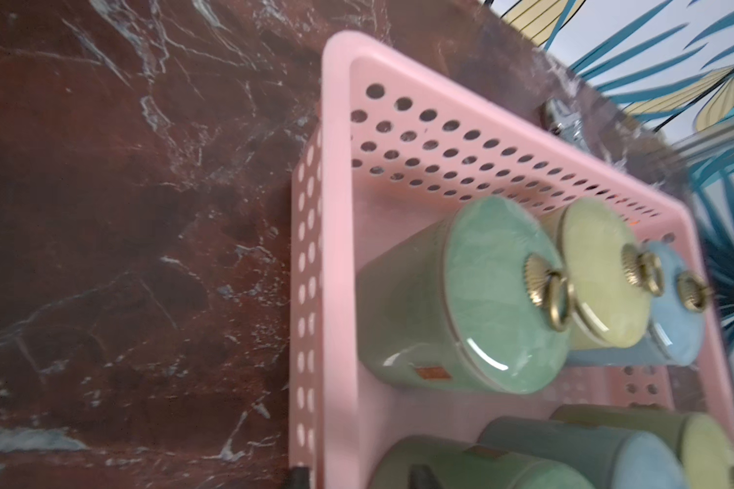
measured depth of the pink basket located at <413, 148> ... 0.177 m
the pink basket side relative to gripper (left/right) ... right
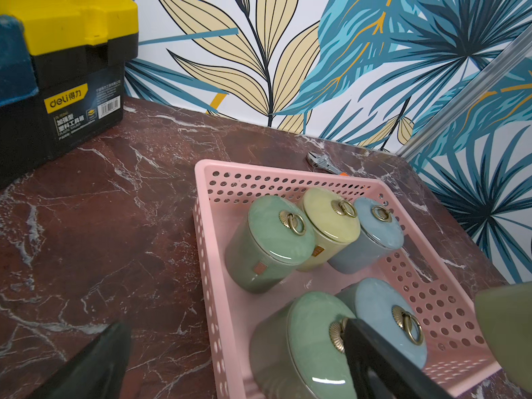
measured depth of the green-lidded canister located at <299, 365> ... 0.168 m
the pink basket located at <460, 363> side relative to gripper (left/right) ... right
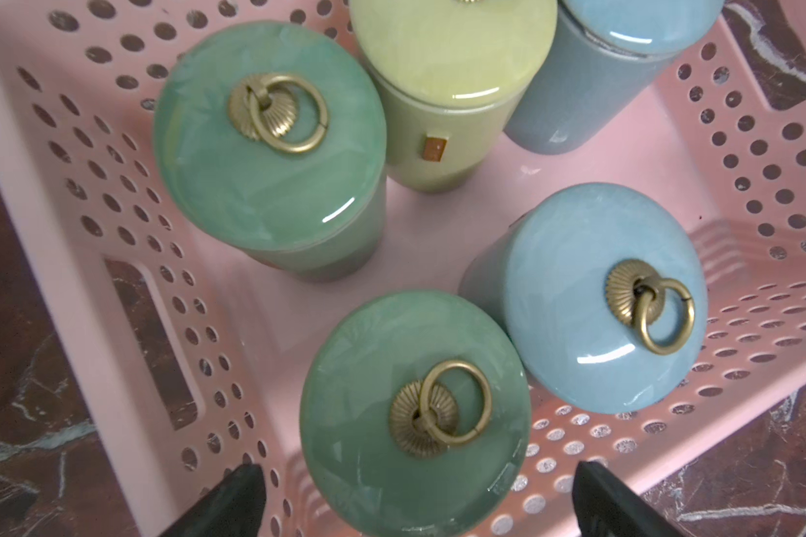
measured depth of the pink basket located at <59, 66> ... 0.137 m
the green canister located at <270, 128> side relative to gripper (left/right) ... left
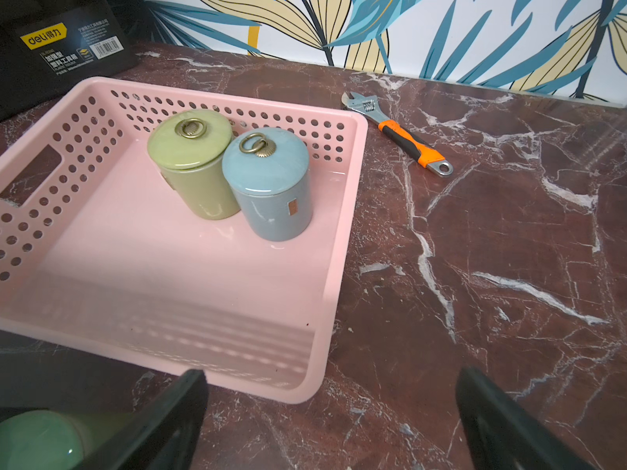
measured depth of the blue tea canister located at <264, 162> ... 0.233 m
the blue tea canister located at <264, 162> side relative to gripper (left/right) ... left
